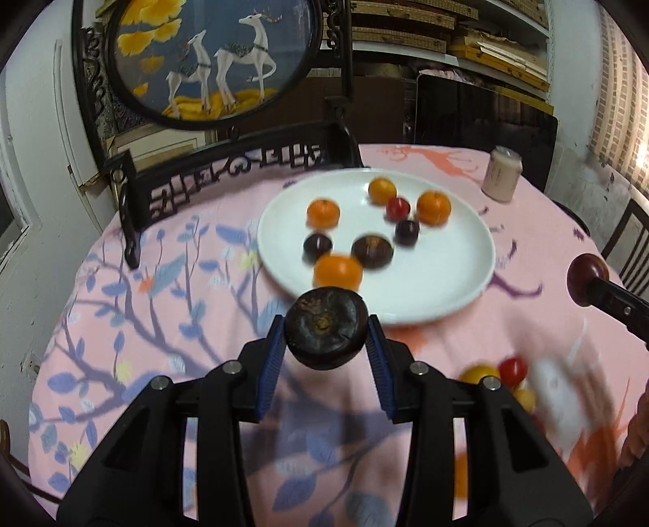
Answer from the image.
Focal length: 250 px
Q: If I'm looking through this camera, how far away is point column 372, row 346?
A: about 10.1 centimeters
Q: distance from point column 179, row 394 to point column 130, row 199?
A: about 31.7 centimeters
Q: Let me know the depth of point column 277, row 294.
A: about 22.3 centimeters
